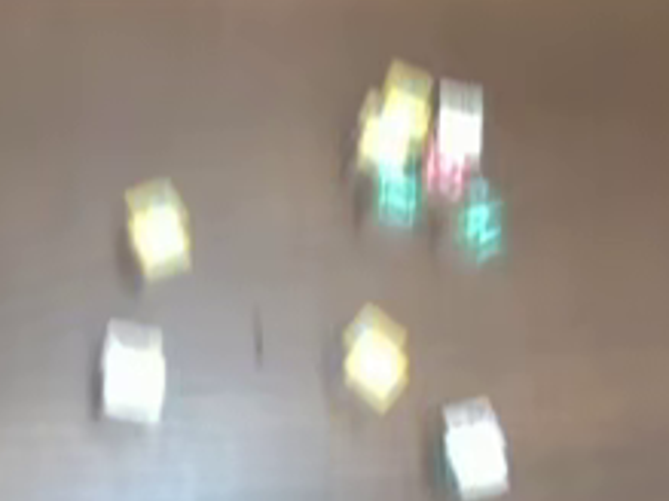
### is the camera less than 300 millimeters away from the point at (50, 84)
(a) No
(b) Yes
(a)

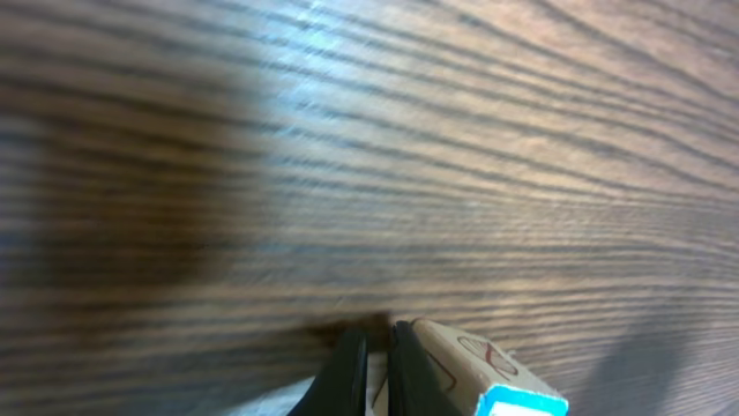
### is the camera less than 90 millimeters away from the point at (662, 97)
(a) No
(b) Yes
(a)

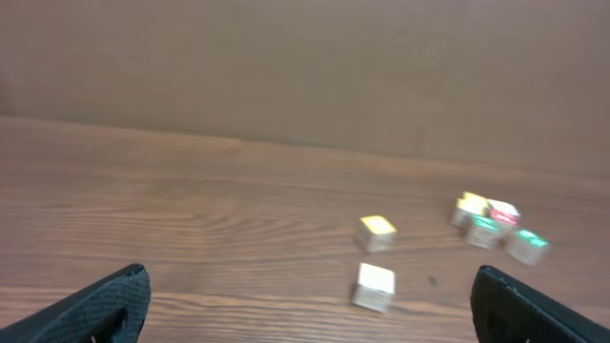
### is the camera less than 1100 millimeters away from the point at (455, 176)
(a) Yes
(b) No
(a)

